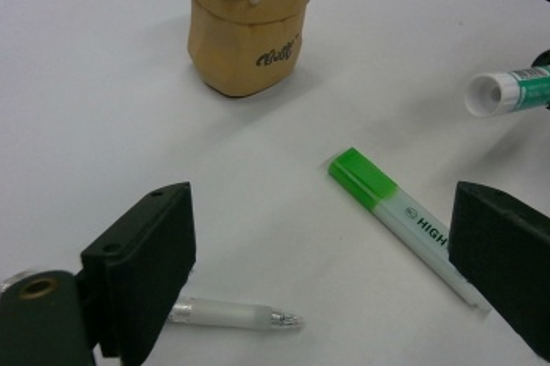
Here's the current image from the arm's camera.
What gripper opening do I need for the green cap? Answer: 2.3 cm
The green cap: how long? Answer: 4.0 cm
